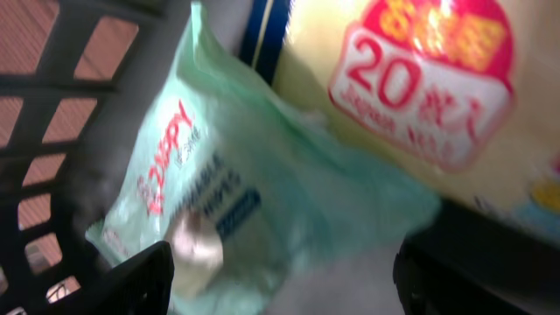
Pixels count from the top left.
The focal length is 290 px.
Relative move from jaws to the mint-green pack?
Move the gripper 1.0 cm left, 3.9 cm up and 0.7 cm back.
